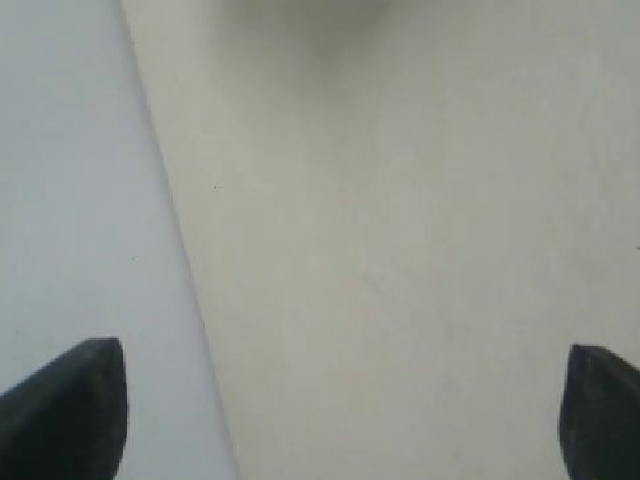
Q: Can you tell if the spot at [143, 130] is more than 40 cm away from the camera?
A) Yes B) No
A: A
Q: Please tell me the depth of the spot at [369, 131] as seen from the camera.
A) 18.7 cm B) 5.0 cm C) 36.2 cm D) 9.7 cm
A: C
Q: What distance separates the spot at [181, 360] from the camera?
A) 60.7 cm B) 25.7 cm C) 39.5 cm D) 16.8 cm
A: A
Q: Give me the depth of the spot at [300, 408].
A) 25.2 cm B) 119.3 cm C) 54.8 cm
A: C
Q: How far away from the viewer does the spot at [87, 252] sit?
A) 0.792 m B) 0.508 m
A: B
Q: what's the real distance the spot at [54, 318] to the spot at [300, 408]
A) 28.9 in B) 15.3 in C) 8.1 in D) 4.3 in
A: C
